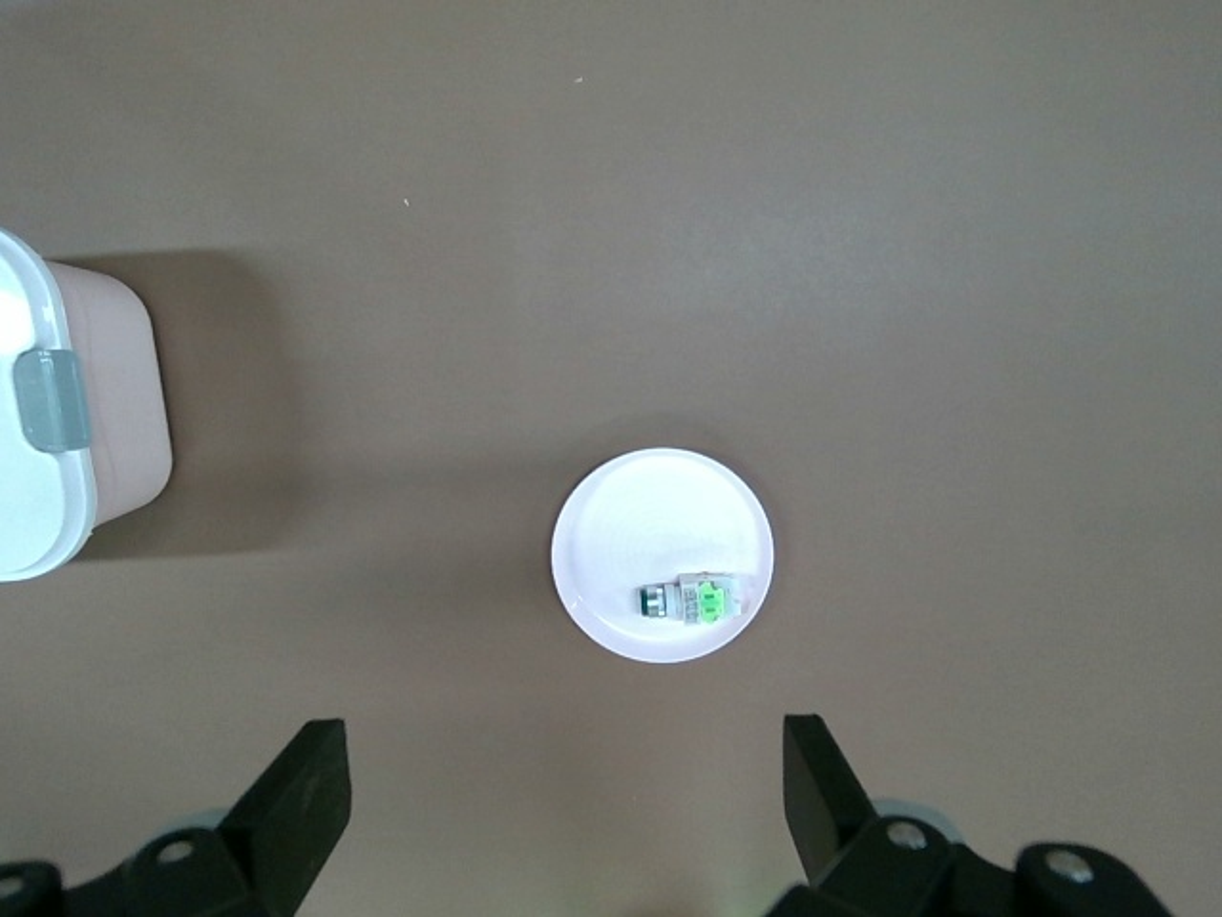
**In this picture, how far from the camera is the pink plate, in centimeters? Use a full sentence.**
In this image, the depth of the pink plate is roughly 62.2 centimeters.

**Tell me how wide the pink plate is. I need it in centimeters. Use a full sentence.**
Width-wise, the pink plate comes in at 18.5 centimeters.

